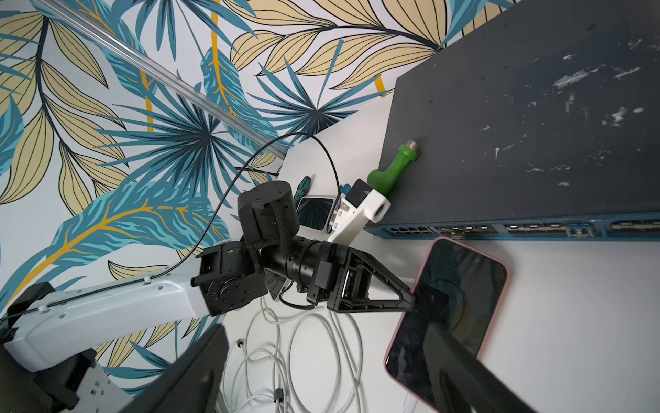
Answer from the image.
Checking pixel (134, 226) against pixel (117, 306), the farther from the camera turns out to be pixel (134, 226).
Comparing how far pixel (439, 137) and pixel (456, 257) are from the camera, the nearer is pixel (456, 257).
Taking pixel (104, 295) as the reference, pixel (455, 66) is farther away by 0.088 metres.
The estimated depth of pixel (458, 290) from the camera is 0.238 metres.
